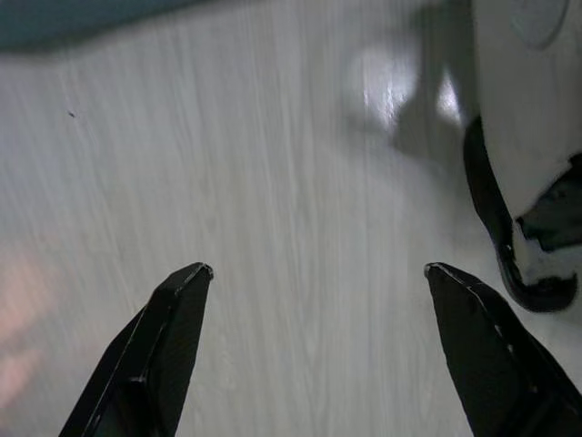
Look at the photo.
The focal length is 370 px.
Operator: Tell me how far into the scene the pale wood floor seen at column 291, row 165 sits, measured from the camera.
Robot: 43.8 cm
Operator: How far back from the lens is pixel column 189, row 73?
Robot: 42.2 cm
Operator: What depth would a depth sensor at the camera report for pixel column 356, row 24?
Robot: 38.7 cm
